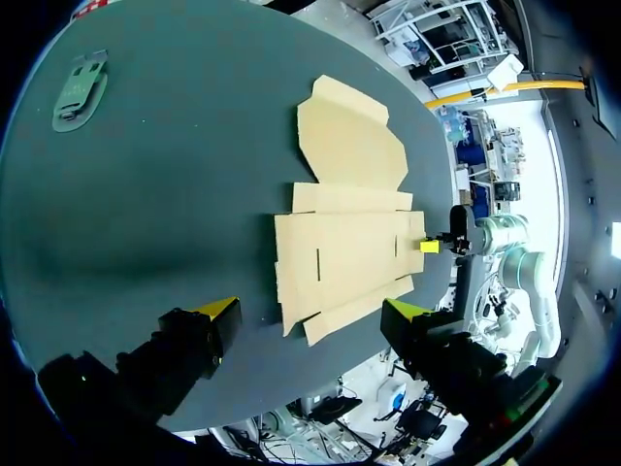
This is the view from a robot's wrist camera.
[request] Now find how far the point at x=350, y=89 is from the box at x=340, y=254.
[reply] Approximately 290 mm.
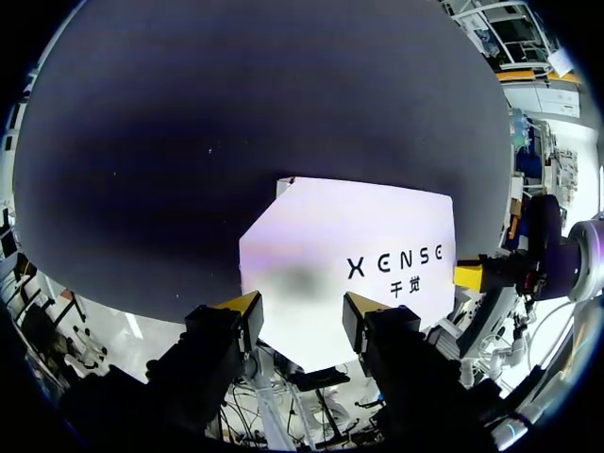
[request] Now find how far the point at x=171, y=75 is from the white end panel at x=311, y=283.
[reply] Approximately 217 mm.
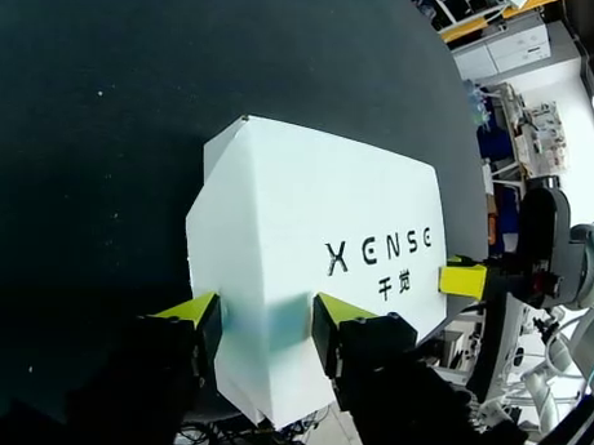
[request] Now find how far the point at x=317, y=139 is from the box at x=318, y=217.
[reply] Approximately 35 mm.
